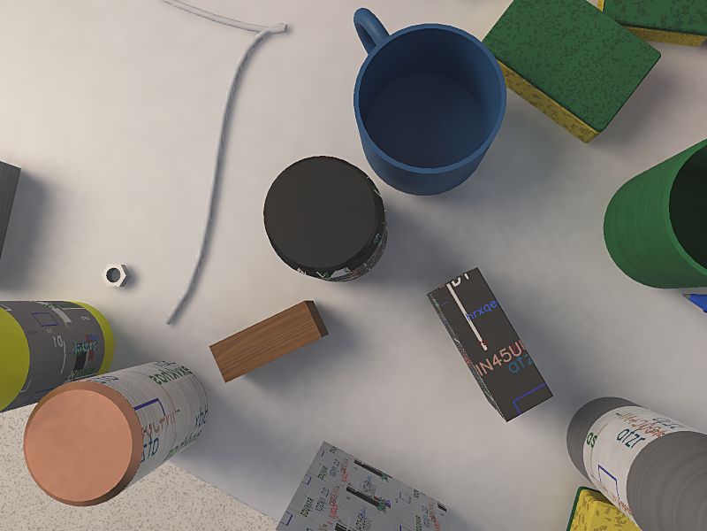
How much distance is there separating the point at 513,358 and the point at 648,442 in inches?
3.16

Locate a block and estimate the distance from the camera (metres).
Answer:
(269, 340), 0.411 metres

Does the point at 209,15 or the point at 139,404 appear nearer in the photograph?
the point at 139,404

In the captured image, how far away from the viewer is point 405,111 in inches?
17.74

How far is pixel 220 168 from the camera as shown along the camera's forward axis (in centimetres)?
46.2

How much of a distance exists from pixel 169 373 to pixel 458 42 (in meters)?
0.28

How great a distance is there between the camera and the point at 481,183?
1.469 ft

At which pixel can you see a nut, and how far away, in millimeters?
(109, 273), 459 millimeters

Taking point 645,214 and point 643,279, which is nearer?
point 645,214

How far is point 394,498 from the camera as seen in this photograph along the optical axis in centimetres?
39.5

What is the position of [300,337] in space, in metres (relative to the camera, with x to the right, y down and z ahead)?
(-0.034, 0.046, 0.409)

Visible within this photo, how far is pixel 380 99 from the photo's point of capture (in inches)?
17.81

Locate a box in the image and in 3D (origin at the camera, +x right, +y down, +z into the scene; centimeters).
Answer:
[490,344], at (7.9, 4.5, 36.5)

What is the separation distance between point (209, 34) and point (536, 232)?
278mm

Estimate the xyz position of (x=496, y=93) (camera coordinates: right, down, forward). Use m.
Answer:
(0.087, -0.105, 0.387)

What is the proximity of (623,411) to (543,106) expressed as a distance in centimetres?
20.6

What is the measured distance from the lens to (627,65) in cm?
40.9

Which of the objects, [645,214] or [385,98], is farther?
[385,98]

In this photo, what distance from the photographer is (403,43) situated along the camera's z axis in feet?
1.29

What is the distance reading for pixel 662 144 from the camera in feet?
1.44
